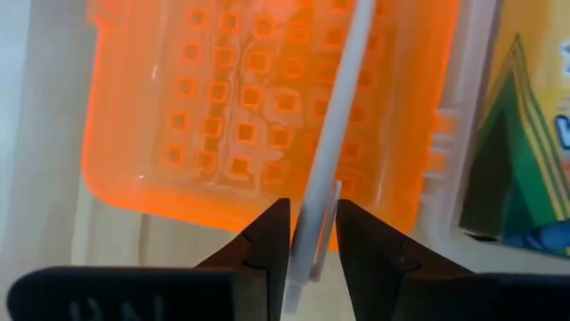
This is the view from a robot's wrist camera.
camera range gap the point at (11, 251) over the point at (459, 110):
6.4 centimeters
the point at (459, 110) / the point at (11, 251) distance:
25.0 centimeters
proximity winner the point at (522, 235) vs the point at (334, 28):
the point at (522, 235)
